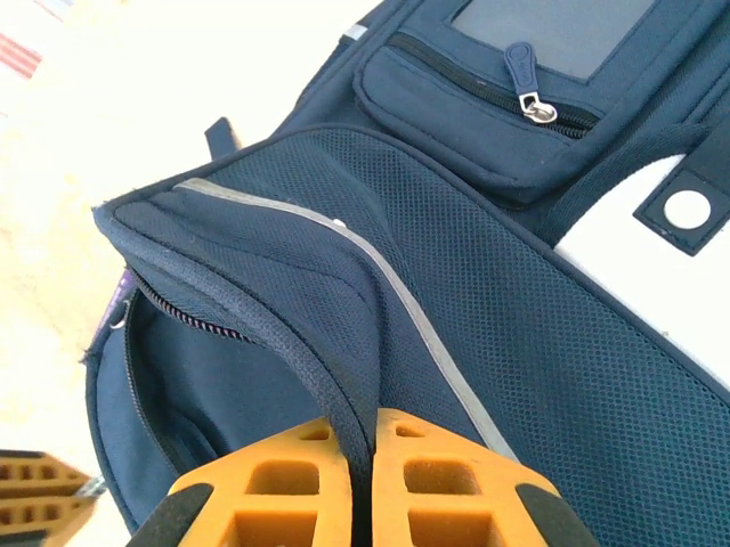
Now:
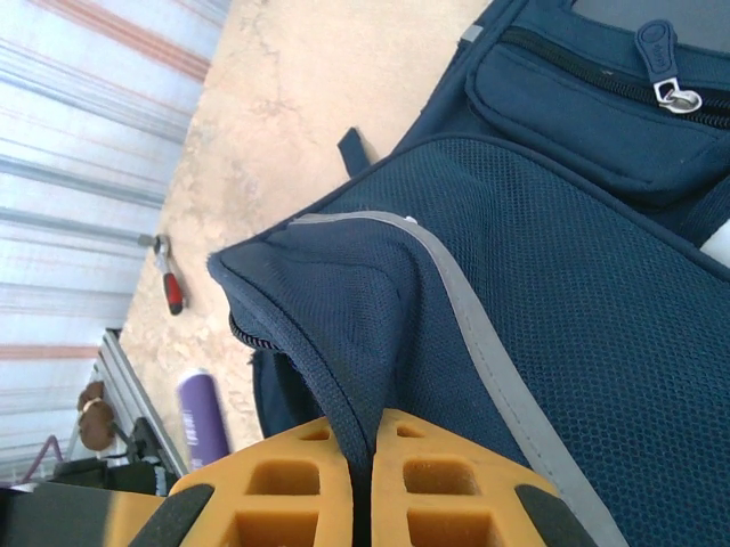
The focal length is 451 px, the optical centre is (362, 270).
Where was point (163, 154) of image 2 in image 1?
out of view
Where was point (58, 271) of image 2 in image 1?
out of view
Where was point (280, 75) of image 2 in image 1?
[138, 83]
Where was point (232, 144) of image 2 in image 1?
[66, 153]
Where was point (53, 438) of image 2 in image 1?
out of view
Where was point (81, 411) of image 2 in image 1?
out of view
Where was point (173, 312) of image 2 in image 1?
out of view
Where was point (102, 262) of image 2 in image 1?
out of view
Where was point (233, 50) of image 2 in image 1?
[76, 48]
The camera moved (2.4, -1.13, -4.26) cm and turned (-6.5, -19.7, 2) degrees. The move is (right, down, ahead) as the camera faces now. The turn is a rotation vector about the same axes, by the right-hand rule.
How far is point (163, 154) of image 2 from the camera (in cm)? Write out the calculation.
Same point in image 1: out of view, so can't triangulate
Depth ≈ 71.5 cm
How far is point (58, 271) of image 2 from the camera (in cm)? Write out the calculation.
Same point in image 1: out of view, so can't triangulate
Depth ≈ 69.6 cm
